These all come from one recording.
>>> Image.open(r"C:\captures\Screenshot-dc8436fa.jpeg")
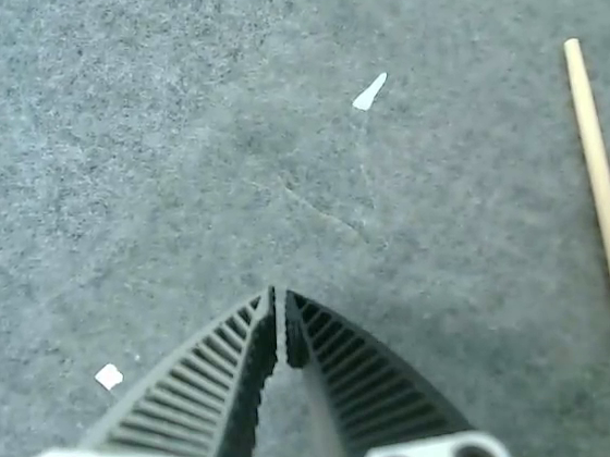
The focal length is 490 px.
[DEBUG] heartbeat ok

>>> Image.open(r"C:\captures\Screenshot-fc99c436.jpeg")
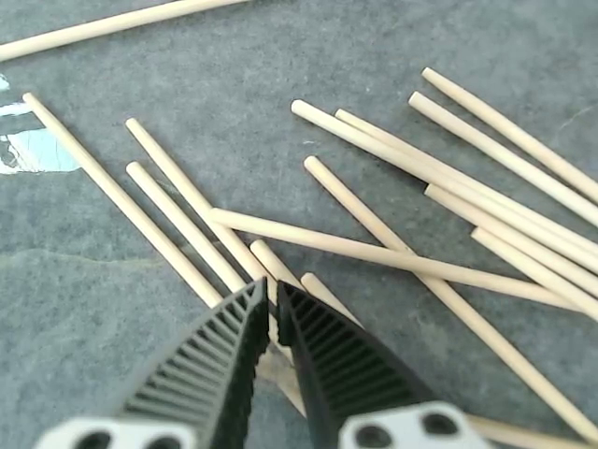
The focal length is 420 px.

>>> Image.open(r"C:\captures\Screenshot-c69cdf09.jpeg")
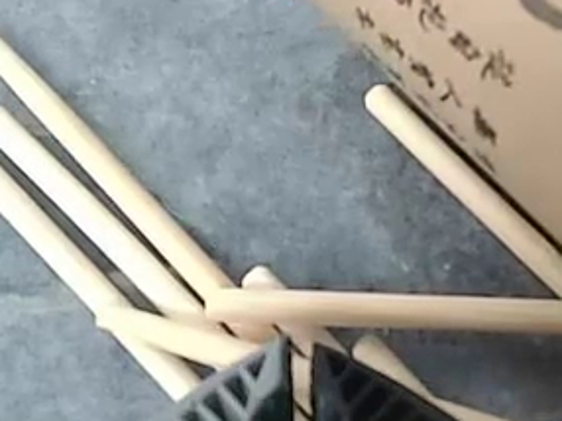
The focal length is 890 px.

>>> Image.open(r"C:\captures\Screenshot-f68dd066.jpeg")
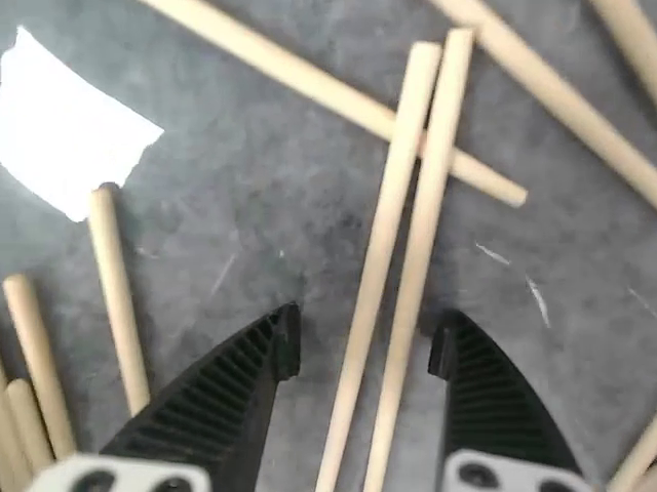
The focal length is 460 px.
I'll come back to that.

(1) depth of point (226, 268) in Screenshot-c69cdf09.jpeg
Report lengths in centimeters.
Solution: roughly 15.3 cm
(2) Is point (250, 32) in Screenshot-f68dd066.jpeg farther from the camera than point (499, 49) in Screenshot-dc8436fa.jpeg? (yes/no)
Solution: no
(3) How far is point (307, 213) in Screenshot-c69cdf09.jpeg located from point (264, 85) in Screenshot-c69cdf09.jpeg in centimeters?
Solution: roughly 2.5 cm
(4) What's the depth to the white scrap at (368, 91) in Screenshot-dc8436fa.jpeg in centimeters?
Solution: roughly 16.7 cm
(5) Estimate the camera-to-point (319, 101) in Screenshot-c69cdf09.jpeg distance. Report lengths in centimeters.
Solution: roughly 16.1 cm
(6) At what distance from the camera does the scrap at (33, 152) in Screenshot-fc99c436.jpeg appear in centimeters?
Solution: roughly 16.2 cm
